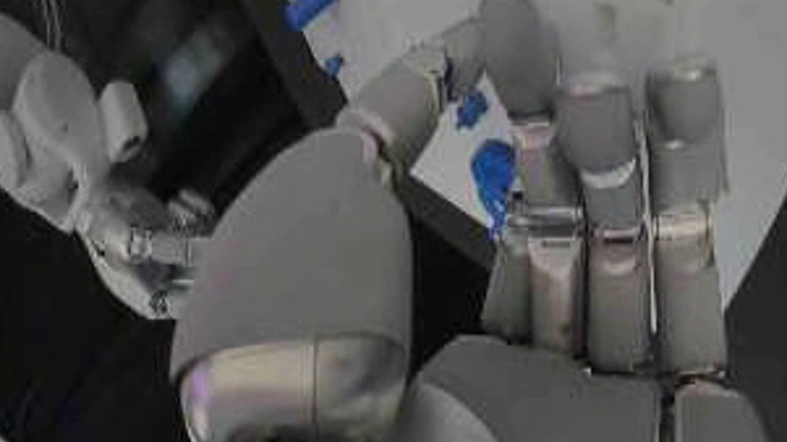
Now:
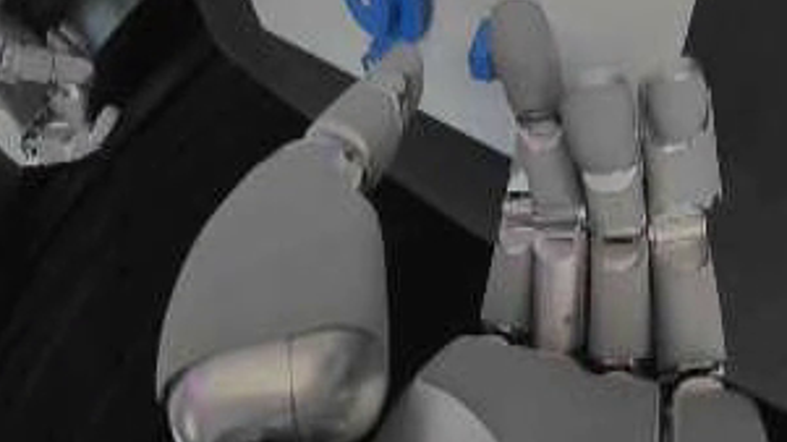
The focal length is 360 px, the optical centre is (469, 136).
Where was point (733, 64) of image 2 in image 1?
[778, 291]
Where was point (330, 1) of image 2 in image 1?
[453, 168]
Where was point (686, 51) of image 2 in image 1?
[746, 278]
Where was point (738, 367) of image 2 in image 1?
out of view
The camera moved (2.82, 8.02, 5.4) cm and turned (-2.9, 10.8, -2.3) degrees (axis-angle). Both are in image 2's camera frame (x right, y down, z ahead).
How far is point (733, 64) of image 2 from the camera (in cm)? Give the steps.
Same point in image 1: (778, 291)
Lens distortion: too large to triangulate
Depth ~ 10.8 cm
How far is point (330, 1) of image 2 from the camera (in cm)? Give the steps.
Same point in image 1: (453, 168)
Lens distortion: too large to triangulate
Depth ~ 23.5 cm
